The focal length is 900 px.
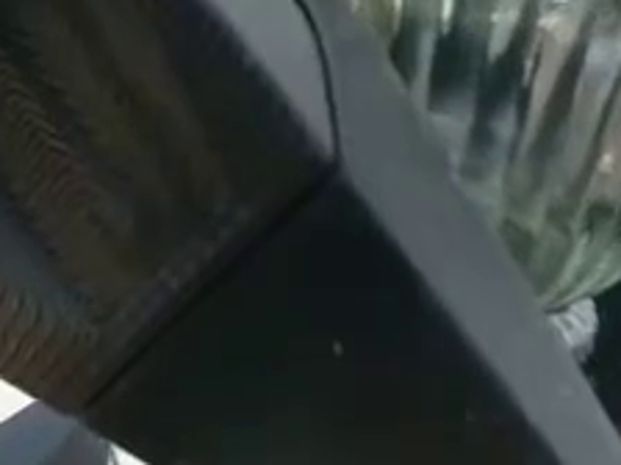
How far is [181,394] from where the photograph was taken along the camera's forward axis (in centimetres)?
5.5

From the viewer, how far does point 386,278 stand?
0.168 feet

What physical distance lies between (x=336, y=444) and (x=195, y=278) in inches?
0.54

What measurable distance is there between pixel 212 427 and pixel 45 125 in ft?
0.07

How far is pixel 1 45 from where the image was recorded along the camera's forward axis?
2.06 inches

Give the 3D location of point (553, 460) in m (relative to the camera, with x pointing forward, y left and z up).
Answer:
(0.057, -0.015, -0.014)

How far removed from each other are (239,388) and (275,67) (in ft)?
0.06

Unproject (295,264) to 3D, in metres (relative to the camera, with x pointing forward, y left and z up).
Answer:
(0.051, 0.001, -0.002)

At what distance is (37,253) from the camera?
5.4 centimetres

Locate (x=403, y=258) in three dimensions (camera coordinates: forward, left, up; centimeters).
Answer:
(5.1, -0.5, -0.2)

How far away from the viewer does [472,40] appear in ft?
0.24

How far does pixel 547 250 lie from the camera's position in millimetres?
75

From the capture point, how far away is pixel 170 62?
1.93 inches

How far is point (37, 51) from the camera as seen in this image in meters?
0.05

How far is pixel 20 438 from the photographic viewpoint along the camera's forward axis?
82 millimetres
